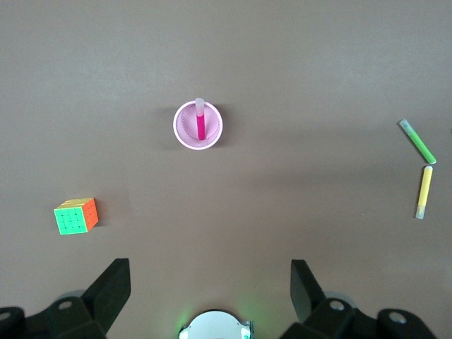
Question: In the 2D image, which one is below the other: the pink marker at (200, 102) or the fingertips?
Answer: the fingertips

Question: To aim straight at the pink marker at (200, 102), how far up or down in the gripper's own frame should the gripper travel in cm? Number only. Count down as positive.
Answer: -15.7

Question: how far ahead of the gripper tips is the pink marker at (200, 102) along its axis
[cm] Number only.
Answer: 32.7

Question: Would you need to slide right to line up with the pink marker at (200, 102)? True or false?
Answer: false

